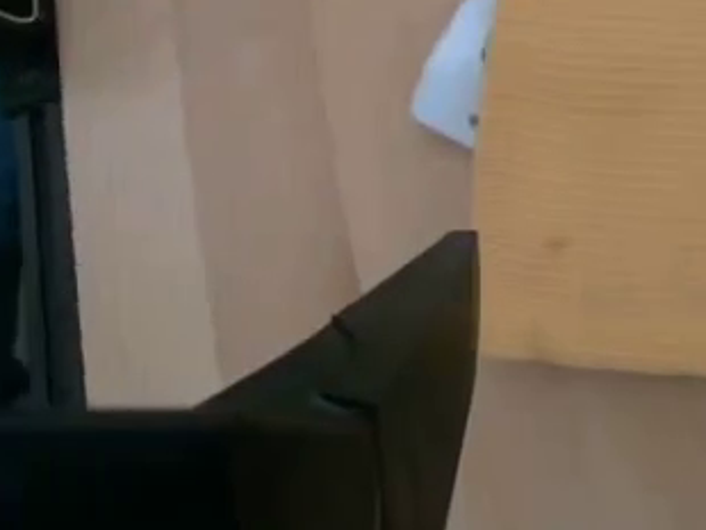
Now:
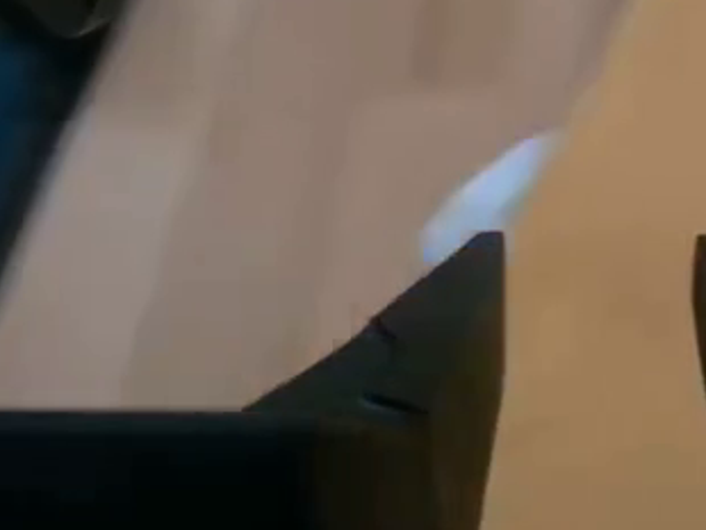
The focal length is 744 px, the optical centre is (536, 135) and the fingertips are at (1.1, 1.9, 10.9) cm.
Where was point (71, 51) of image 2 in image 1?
[35, 36]
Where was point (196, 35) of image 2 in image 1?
out of view
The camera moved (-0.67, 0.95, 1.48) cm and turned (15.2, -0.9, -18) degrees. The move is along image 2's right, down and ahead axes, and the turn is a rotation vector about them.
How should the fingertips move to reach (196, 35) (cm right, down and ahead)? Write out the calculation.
In image 1: out of view, so can't triangulate
Depth by eye ≈ 24.3 cm
Right of the camera = (x - centre x) · depth / focal length = (196 - 536) · 24.3 / 744 = -11.1 cm
Down from the camera = (y - centre y) · depth / focal length = (35 - 135) · 24.3 / 744 = -3.3 cm
Offset = (right, down, depth) - fingertips = (-11.1, -3.3, 24.3) - (1.1, 1.9, 10.9) = (-12.2, -5.2, 13.4) cm
Between the fingers? no
